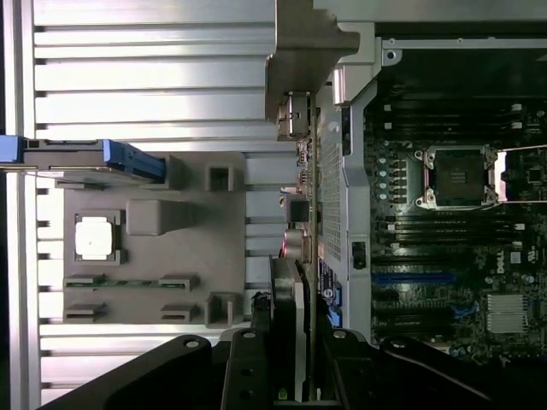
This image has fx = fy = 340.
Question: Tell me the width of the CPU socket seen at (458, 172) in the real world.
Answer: About 8.1cm, judging by the image.

